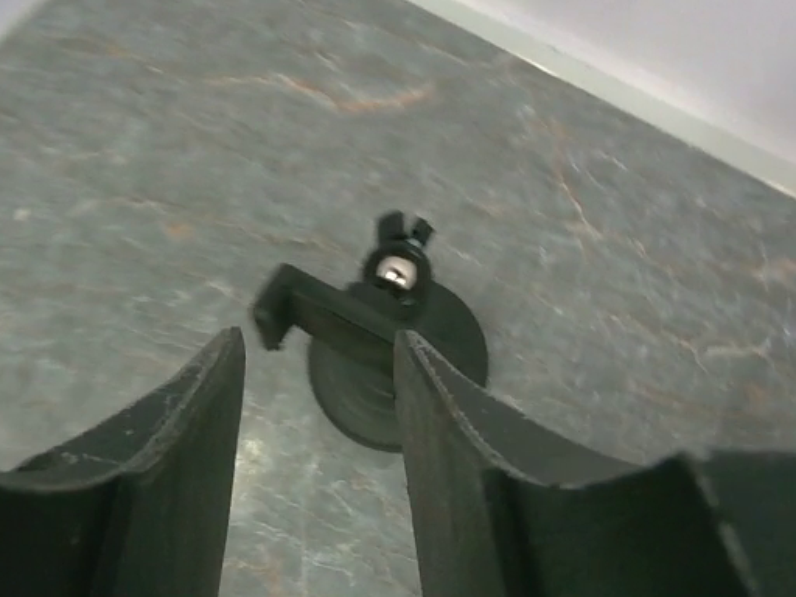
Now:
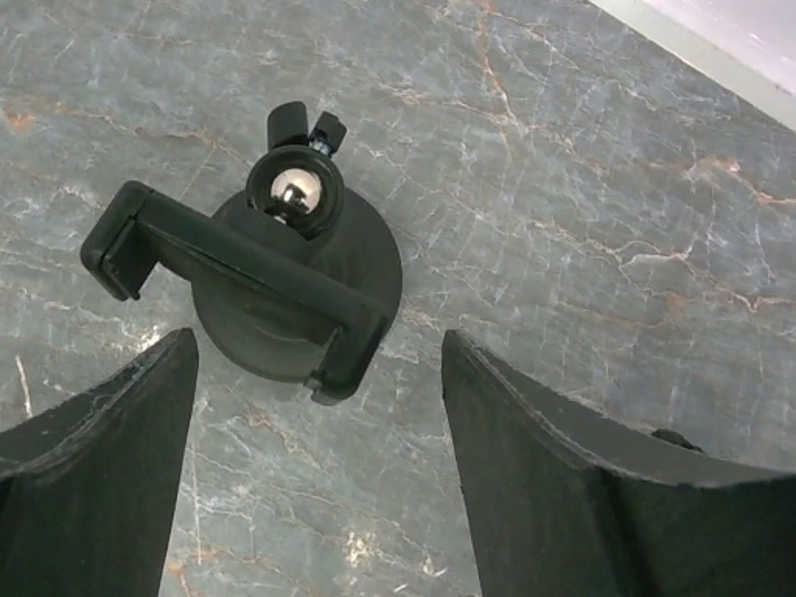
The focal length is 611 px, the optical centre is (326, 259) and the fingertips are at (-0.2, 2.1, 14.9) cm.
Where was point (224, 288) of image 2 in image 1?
[342, 340]
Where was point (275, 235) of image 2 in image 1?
[382, 304]
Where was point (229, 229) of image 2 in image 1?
[350, 296]
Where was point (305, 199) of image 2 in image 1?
[403, 278]
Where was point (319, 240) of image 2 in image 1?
[415, 311]
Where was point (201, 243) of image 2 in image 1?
[329, 304]
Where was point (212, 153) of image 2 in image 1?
[326, 255]
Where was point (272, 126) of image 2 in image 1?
[377, 227]
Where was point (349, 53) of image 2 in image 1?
[441, 174]
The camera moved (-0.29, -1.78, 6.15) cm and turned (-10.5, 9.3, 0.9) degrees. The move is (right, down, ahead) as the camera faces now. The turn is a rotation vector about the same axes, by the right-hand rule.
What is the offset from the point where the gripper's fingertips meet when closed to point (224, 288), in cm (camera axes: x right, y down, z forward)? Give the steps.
Same point in image 1: (342, 340)
Lens distortion: small
Without the rotation = (342, 340) rotated by (10.5, -9.3, -0.9) degrees = (243, 228)
Parallax in y = 228 - 288 = -60 px
Pixels from centre = 228 - 259 = -31 px
Depth = (focal length * move down - pixels from centre * move ahead) / parallax = (611 * (-1.78) - (-31) * 6.15) / (-60) = (-1087.58 - (-190.65)) / (-60) = -896.93 / (-60) = 14.9 cm
Right of the camera = (x - centre x) * depth / focal length = (224 - 326) * 14.9 / 611 = -2.5 cm
Down from the camera = (y - centre y) * depth / focal length = (288 - 259) * 14.9 / 611 = 0.7 cm
From the fingertips = (right, down, depth) - fingertips = (-2.5, 0.7, 14.9) - (-0.2, 2.1, 14.9) = (-2.3, -1.4, 0.0) cm
Would the fingertips close on that exact spot? maybe
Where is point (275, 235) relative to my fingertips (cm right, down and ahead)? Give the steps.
Same point in image 1: (382, 304)
Lens distortion: small
Without the rotation = (382, 304) rotated by (10.5, -9.3, -0.9) degrees = (282, 191)
Parallax in y = 191 - 235 = -44 px
Pixels from centre = 191 - 259 = -68 px
Depth = (focal length * move down - pixels from centre * move ahead) / parallax = (611 * (-1.78) - (-68) * 6.15) / (-44) = (-1087.58 - (-418.2)) / (-44) = -669.38 / (-44) = 15.2 cm
Right of the camera = (x - centre x) * depth / focal length = (275 - 326) * 15.2 / 611 = -1.3 cm
Down from the camera = (y - centre y) * depth / focal length = (235 - 259) * 15.2 / 611 = -0.6 cm
From the fingertips = (right, down, depth) - fingertips = (-1.3, -0.6, 15.2) - (-0.2, 2.1, 14.9) = (-1.1, -2.7, 0.3) cm
Would the fingertips close on that exact spot? no
